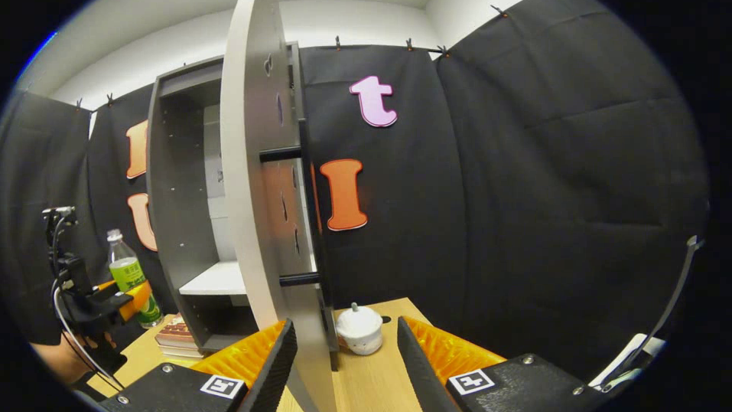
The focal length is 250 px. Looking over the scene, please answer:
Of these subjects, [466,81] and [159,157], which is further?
[466,81]

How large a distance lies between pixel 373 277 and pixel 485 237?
423mm

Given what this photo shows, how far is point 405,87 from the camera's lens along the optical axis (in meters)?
0.754

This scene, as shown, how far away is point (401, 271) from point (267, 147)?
0.747m

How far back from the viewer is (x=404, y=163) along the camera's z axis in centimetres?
77.6

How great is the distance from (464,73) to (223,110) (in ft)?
2.995

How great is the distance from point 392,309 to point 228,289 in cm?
53.6

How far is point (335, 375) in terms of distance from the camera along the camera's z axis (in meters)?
0.427

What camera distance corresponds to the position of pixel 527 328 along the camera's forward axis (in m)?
0.595

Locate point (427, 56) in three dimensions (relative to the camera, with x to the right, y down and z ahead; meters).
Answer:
(0.258, -0.658, 0.768)

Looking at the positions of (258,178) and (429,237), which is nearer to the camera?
(258,178)

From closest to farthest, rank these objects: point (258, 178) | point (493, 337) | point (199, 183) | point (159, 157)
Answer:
point (258, 178)
point (159, 157)
point (199, 183)
point (493, 337)

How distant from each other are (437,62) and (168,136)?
0.963 meters

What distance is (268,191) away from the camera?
0.457ft

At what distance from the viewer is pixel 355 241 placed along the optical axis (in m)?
0.762

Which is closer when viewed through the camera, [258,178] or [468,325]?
[258,178]

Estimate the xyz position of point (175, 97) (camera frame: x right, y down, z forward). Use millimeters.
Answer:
(-435, -295, 388)

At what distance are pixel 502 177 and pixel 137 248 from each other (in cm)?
131.8

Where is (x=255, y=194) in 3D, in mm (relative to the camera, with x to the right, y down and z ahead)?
(-53, -7, 110)

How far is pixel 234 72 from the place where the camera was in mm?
93

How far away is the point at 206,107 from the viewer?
1.712 feet

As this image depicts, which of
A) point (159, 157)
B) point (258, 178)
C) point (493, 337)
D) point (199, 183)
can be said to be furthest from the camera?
point (493, 337)

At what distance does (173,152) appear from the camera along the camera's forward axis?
0.404 metres
